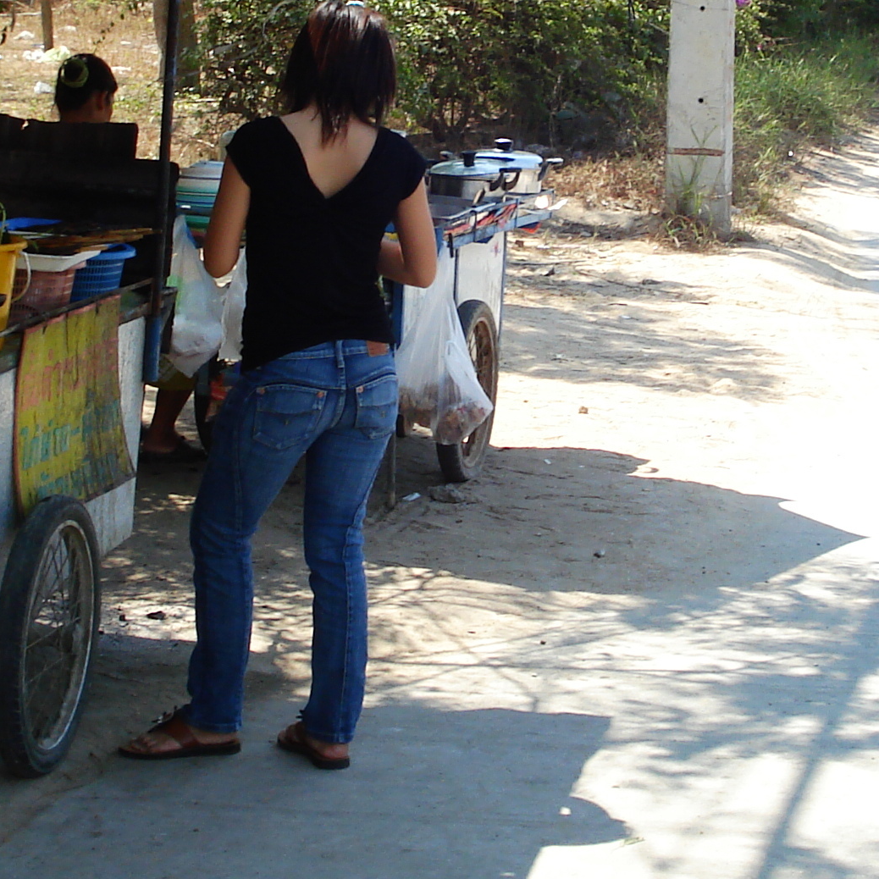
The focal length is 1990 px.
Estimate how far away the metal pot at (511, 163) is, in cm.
793.8
